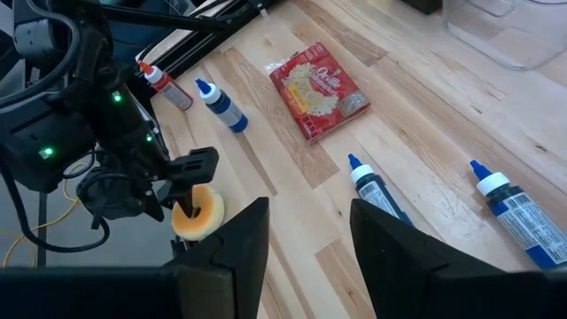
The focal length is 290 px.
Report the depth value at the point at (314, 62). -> 475 millimeters.
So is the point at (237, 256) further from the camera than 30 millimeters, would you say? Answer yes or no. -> Yes.
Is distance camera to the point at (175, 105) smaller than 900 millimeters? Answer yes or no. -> Yes.
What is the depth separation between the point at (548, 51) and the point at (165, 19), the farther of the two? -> 177 millimeters.
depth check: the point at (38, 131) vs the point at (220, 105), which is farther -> The point at (220, 105).
